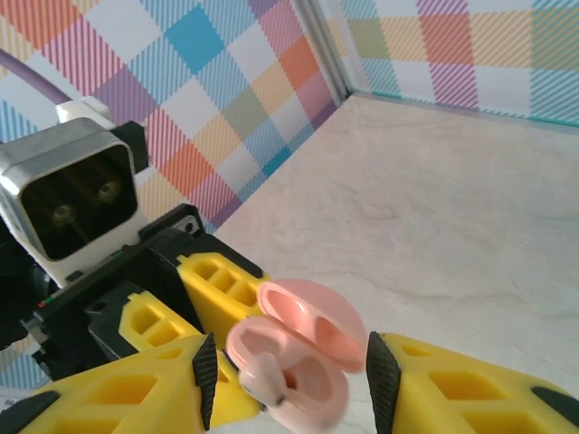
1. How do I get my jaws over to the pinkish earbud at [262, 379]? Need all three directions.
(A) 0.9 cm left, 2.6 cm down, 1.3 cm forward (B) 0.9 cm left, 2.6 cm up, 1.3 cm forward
(A) 0.9 cm left, 2.6 cm down, 1.3 cm forward
